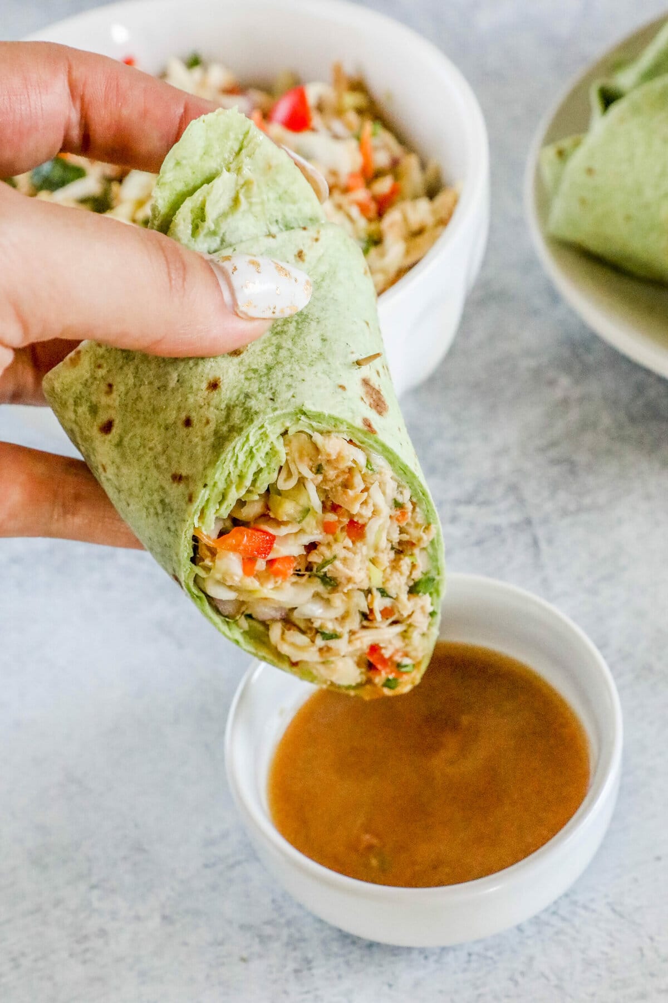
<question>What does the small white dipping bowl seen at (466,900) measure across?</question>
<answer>About 8.5 centimeters</answer>
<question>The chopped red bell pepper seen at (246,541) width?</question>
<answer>About 0.7 centimeters</answer>
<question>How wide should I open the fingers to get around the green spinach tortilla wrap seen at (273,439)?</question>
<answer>About 6.5 centimeters</answer>
